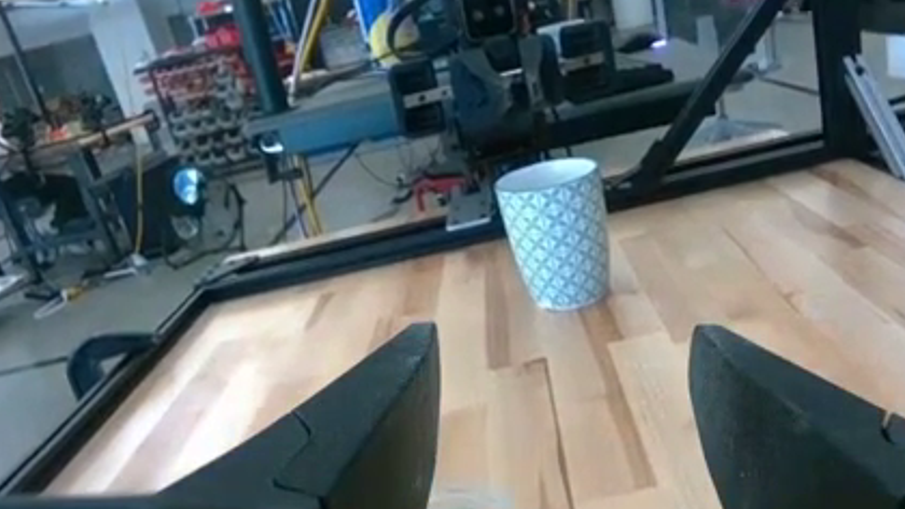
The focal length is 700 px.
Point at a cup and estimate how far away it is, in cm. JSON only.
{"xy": [552, 208], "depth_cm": 44.2}
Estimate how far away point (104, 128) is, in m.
3.389
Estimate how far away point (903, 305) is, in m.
0.356
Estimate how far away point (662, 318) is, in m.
0.396
